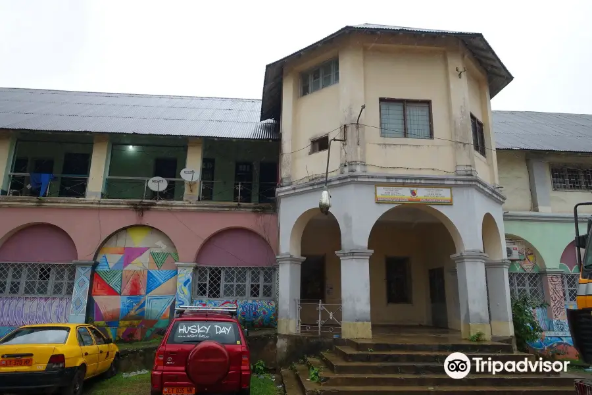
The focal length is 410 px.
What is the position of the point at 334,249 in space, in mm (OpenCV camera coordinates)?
(1442, 1960, 15461)

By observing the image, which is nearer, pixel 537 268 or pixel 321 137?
pixel 321 137

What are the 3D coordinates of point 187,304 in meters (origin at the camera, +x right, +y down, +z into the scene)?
(-3.63, 3.56, 13.75)

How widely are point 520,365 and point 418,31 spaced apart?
8.84 metres

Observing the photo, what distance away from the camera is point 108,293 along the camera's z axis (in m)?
14.0

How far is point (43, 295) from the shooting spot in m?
14.0

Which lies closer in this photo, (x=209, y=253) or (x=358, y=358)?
(x=358, y=358)

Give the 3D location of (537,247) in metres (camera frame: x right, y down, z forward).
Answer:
(8.85, 1.82, 15.15)

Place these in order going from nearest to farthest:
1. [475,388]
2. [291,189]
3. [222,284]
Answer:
[475,388]
[291,189]
[222,284]

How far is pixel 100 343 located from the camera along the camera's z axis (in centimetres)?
952

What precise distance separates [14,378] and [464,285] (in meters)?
10.0

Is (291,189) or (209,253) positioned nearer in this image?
(291,189)

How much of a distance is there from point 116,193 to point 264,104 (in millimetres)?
7027

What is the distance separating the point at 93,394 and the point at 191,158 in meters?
8.54

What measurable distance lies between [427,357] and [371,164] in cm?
504

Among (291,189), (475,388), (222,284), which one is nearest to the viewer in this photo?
(475,388)

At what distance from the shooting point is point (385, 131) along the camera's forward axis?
11750mm

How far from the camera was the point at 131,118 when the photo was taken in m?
16.5

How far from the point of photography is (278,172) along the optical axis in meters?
15.5

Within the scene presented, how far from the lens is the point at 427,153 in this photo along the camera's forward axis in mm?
11531

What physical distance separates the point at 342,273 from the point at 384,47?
22.0 ft

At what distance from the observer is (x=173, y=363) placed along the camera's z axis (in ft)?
22.5

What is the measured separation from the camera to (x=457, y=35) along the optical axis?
38.1ft
